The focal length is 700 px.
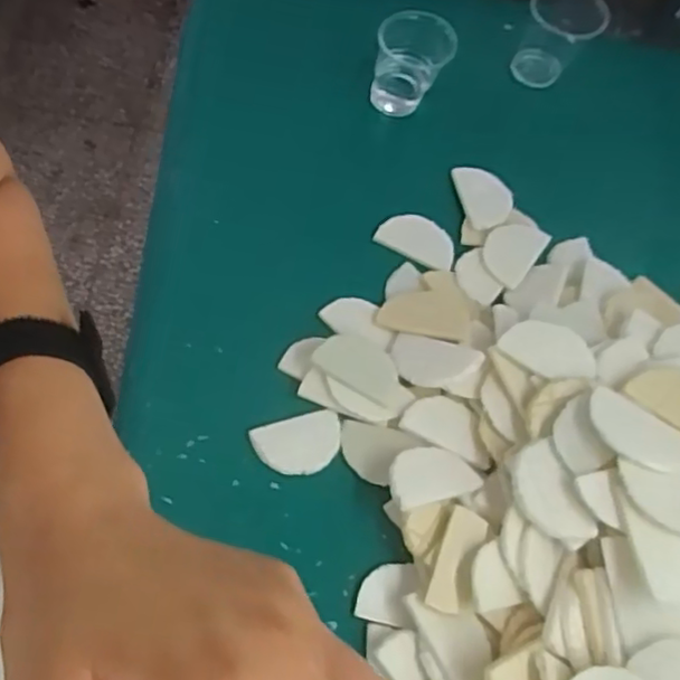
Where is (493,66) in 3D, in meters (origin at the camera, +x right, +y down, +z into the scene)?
(0.142, -0.269, 0.737)

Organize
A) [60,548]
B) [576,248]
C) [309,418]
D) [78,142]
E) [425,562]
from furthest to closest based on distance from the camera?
[78,142] > [576,248] > [309,418] > [425,562] > [60,548]

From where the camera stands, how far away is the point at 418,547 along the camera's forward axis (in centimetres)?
49.9

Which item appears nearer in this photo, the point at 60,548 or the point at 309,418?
the point at 60,548

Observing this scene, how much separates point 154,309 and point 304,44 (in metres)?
0.32

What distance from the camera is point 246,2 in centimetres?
70.7

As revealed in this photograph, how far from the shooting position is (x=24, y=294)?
26.0 centimetres

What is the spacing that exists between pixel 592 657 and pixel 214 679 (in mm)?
370

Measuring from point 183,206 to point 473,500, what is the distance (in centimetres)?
33.1

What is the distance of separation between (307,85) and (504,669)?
506 mm

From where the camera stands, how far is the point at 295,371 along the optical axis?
55.5cm

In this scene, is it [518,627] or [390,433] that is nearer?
[518,627]

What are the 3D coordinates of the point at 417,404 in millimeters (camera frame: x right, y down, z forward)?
(52, 48, 551)

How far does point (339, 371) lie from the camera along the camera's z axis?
54.6 cm

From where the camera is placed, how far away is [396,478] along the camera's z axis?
507 mm

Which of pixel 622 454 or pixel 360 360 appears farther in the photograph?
pixel 360 360

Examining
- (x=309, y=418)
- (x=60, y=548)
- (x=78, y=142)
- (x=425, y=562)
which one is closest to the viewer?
(x=60, y=548)

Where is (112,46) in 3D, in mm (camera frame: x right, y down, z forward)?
(-544, -695, 1591)

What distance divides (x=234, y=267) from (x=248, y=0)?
309 mm

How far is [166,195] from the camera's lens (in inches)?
23.57

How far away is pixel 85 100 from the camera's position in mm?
1523

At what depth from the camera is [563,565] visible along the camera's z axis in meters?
0.50

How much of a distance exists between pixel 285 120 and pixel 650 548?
1.459ft
